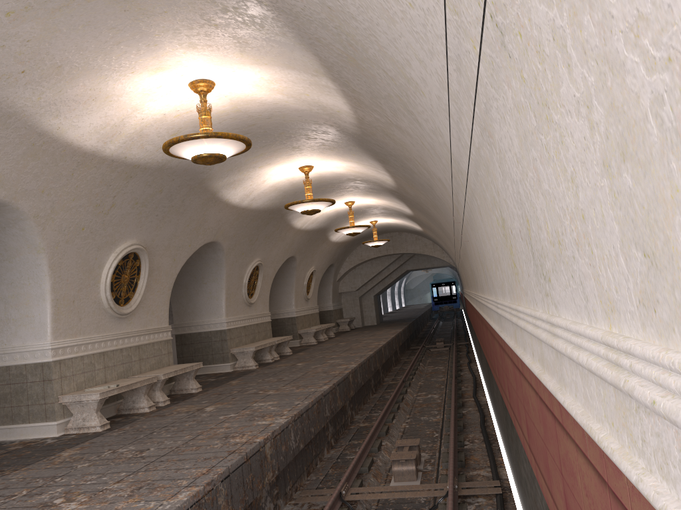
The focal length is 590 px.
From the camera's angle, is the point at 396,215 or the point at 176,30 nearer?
the point at 176,30

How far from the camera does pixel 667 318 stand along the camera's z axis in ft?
2.66

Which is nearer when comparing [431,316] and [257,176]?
[257,176]

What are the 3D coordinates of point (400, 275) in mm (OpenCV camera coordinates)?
(2907, 1012, 28490)

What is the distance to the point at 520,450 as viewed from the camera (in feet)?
17.8

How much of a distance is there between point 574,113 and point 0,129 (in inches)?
246

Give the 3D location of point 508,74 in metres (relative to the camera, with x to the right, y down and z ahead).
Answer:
(0.43, -0.46, 1.51)

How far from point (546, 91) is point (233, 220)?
1156cm

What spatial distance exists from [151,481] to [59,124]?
12.8 ft

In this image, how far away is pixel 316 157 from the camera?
10.8m

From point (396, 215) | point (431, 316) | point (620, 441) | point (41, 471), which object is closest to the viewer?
point (620, 441)

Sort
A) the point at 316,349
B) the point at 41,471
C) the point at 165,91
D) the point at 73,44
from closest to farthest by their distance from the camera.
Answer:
the point at 73,44
the point at 41,471
the point at 165,91
the point at 316,349

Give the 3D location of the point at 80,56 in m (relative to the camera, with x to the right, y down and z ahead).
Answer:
(-2.47, -1.89, 5.61)

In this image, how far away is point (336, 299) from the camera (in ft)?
86.7

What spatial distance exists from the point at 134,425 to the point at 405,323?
1957cm

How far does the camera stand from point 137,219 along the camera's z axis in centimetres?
916

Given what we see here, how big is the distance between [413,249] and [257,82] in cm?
1911

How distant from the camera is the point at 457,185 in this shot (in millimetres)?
4800

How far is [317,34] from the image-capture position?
463 centimetres

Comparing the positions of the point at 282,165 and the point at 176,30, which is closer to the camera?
the point at 176,30

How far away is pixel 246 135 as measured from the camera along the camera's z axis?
353 inches

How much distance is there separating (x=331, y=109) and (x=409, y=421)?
671 centimetres

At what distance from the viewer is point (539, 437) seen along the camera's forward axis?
2753 millimetres
